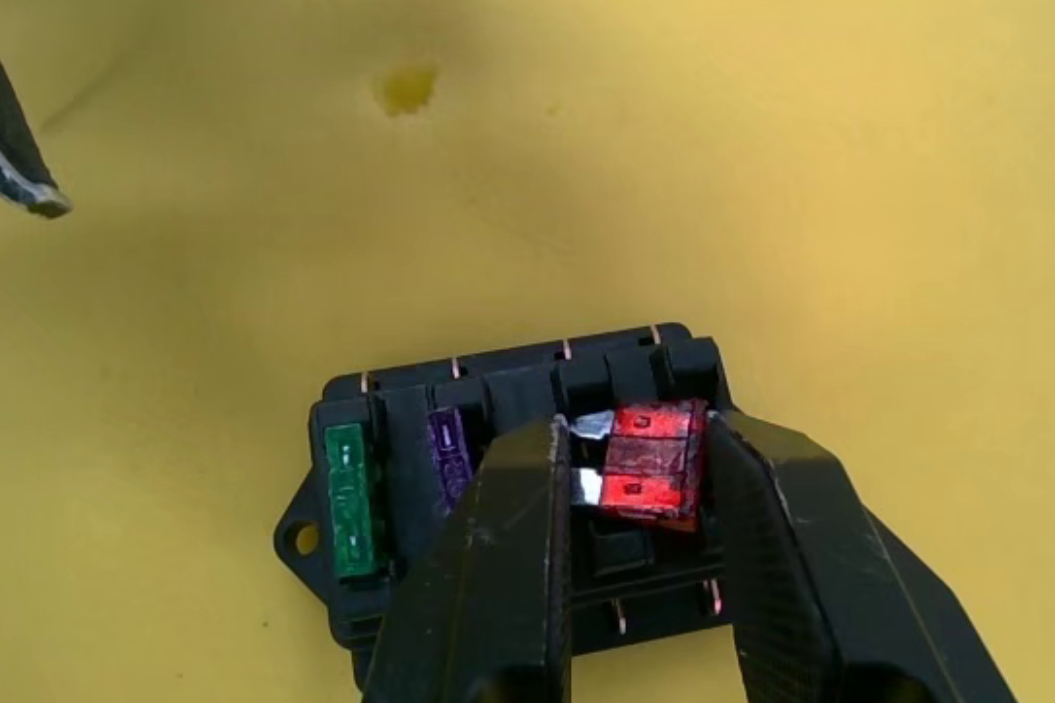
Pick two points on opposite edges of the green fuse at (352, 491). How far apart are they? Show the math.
Real span ≈ 2.0 cm
Endpoints: (347, 426), (360, 575)
Span in pixels = √((360 − 347)² + (575 − 426)²) = 150 px
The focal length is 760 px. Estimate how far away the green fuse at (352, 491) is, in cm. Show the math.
Distance = focal length × real span ÷ span in pixels = 760 × 2.0 ÷ 150 = 10.1 cm
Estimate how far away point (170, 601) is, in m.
0.116
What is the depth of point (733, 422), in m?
0.097
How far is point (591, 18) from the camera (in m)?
0.151
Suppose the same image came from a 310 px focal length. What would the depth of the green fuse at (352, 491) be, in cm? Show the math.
Distance = focal length × real span ÷ span in pixels = 310 × 2.0 ÷ 150 = 4.1 cm
